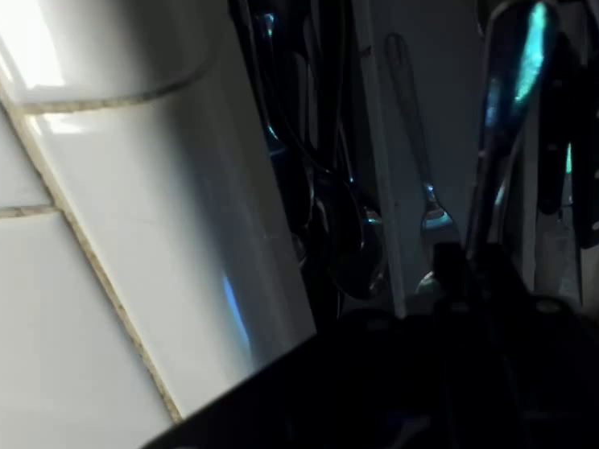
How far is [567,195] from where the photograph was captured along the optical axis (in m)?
0.301

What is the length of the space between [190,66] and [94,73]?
0.79 inches

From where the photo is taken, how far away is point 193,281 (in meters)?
0.164

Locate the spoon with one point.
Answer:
(513, 61)

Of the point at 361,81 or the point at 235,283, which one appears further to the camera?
the point at 361,81

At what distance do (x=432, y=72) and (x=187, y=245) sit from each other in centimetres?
19.1

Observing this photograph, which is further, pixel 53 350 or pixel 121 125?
pixel 53 350

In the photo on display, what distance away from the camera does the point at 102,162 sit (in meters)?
0.143

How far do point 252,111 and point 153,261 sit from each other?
5.3 cm

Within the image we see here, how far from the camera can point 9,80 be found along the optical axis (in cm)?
13.2

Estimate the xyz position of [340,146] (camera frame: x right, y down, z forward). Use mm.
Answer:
(22, -41, 307)

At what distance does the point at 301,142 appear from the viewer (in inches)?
11.93

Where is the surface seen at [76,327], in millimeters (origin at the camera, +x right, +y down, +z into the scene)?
(-64, 30, 181)

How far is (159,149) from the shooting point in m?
0.141

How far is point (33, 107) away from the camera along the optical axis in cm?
13.6

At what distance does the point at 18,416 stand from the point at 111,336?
0.057 metres

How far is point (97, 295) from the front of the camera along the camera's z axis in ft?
0.564

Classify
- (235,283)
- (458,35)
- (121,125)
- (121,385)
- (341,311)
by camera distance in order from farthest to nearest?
(341,311) > (458,35) > (121,385) > (235,283) > (121,125)
